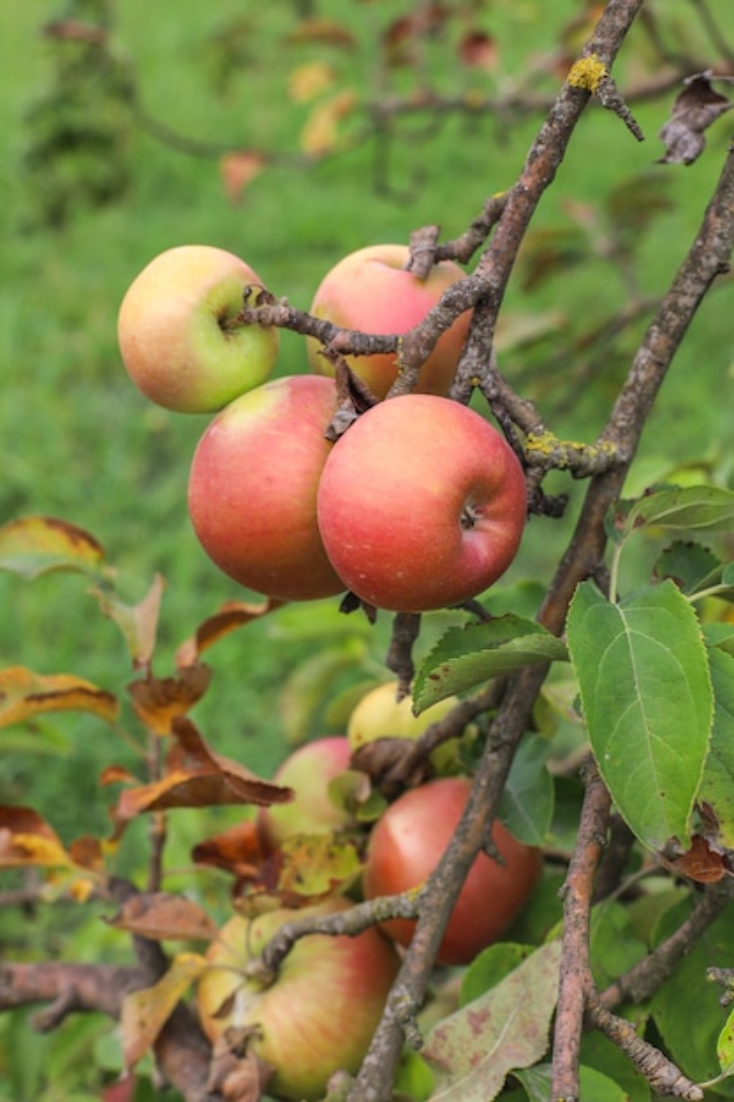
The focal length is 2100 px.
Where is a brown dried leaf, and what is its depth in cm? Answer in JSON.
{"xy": [198, 782], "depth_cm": 80.4}
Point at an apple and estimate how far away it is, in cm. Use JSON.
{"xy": [266, 488], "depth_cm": 69.8}
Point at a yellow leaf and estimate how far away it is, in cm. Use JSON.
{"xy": [155, 1006], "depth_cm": 84.1}
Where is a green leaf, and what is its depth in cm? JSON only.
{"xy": [645, 705], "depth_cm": 66.2}
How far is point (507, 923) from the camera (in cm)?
84.7
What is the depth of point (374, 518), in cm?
65.6
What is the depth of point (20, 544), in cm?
90.9
